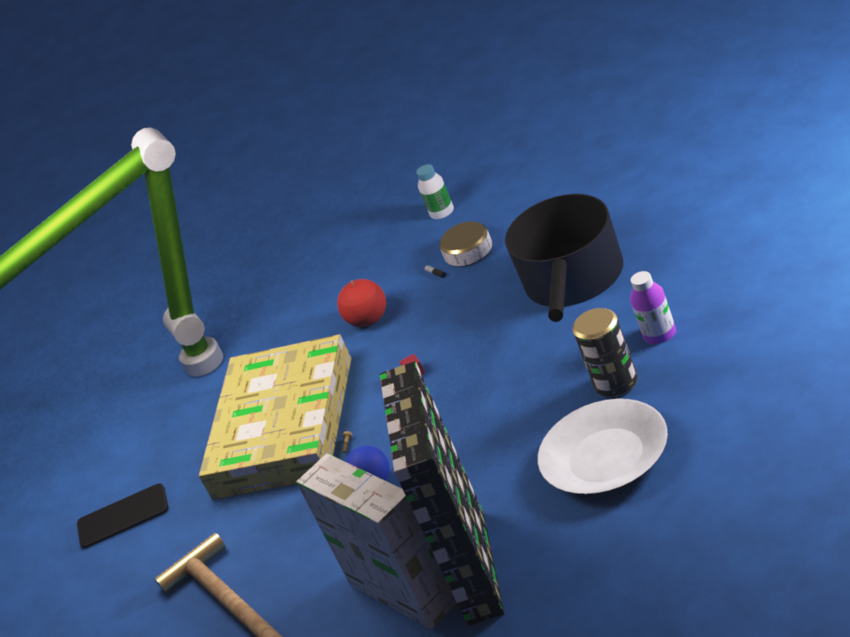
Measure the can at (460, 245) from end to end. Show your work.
Physical size: about 8.3 cm
Endpoints: (442, 253), (488, 234)
Apparent size = sqrt((488 - 442)^2 + (253 - 234)^2) = 50 px
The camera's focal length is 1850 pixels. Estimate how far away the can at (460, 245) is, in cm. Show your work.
Depth = focal length * physical size / apparent size = 1850 * 8.3 / 50 = 307.1 cm
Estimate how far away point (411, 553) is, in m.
2.385
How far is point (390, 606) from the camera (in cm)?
250.5
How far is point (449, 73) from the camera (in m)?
3.589
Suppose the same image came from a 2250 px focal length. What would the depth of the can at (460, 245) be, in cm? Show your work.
Depth = focal length * physical size / apparent size = 2250 * 8.3 / 50 = 373.5 cm
